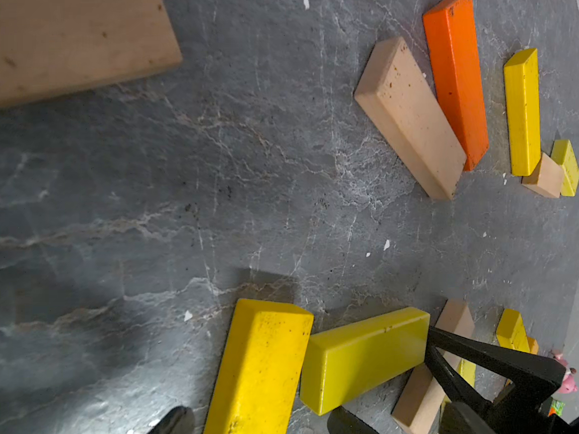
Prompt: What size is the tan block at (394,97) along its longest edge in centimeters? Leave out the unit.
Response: 9

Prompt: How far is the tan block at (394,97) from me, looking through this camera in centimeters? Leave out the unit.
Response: 15

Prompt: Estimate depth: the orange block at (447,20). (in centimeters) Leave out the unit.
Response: 17

